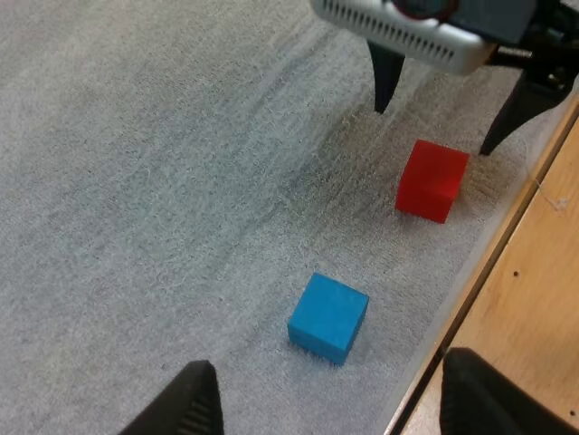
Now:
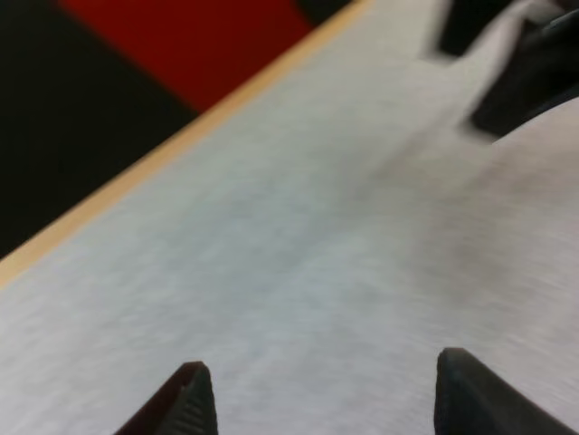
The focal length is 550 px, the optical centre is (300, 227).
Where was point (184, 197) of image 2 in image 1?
out of view
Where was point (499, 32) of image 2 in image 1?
out of view
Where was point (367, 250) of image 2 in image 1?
[82, 60]
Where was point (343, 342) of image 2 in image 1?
[60, 147]
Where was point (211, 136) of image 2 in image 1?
out of view
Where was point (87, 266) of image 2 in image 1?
out of view
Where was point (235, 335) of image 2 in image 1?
out of view
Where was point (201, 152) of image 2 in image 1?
out of view
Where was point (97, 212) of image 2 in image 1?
out of view
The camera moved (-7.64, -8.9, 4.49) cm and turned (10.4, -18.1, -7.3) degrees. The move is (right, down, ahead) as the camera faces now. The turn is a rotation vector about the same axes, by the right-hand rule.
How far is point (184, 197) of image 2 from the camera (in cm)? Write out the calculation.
Same point in image 1: out of view, so can't triangulate
Depth by eye ≈ 62.0 cm
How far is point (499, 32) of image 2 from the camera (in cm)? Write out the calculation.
Same point in image 1: out of view, so can't triangulate
Depth by eye ≈ 66.9 cm
